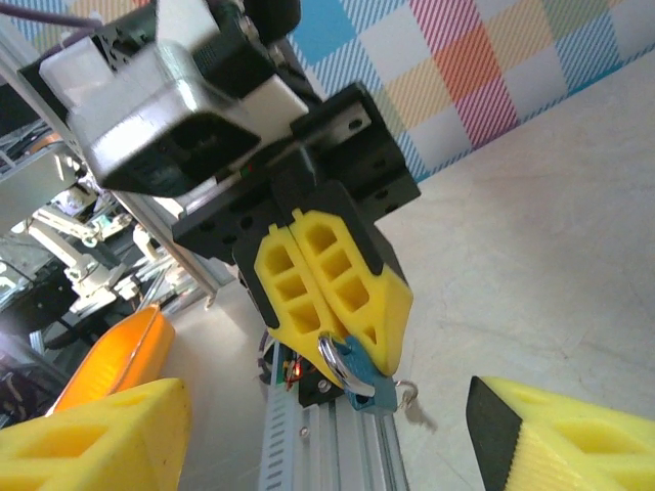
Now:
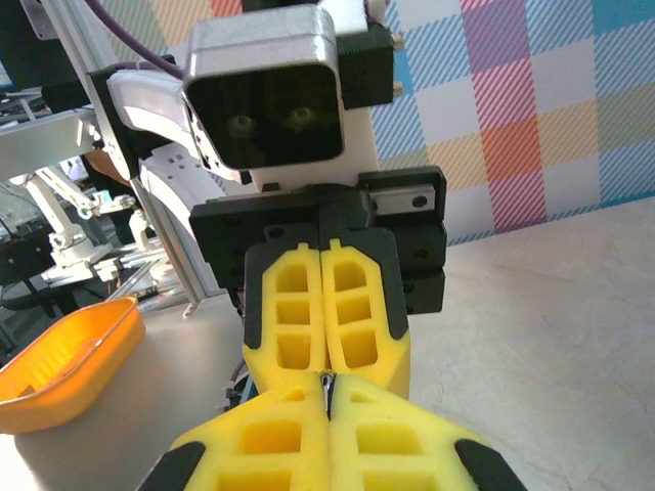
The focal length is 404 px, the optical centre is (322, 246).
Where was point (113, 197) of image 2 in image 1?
[111, 220]
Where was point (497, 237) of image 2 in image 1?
[475, 153]
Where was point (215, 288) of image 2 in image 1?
[227, 276]
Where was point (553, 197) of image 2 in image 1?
[520, 100]
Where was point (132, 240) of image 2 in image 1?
[142, 255]
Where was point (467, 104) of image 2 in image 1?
[412, 32]
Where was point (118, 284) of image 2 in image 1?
[140, 298]
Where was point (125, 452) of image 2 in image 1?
hidden
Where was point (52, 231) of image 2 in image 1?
[66, 267]
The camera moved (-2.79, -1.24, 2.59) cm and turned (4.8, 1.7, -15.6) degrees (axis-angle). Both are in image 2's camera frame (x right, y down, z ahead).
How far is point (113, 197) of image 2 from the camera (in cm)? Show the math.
Match in image 1: (111, 220)
Lens distortion: small
With the camera's turn undone = (111, 220) rotated by (-4.8, -1.7, 15.6) degrees = (108, 195)
Parallax in x = 108 − 113 = -5 px, too small to triangulate
Depth by eye ≈ 114.5 cm
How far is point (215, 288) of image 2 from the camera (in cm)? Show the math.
Match in image 1: (227, 276)
Lens distortion: small
With the camera's turn undone = (227, 276) rotated by (-4.8, -1.7, 15.6) degrees = (204, 281)
Parallax in x = 204 − 215 = -11 px
Pixels from centre = 204 − 322 = -118 px
Depth = (focal length × move right − pixels from centre × move ahead) ÷ parallax = (404 × (-2.79) − (-118) × 2.59) ÷ (-11) = (-1127.16 − (-305.62)) ÷ (-11) = -821.54 ÷ (-11) = 74.7 cm
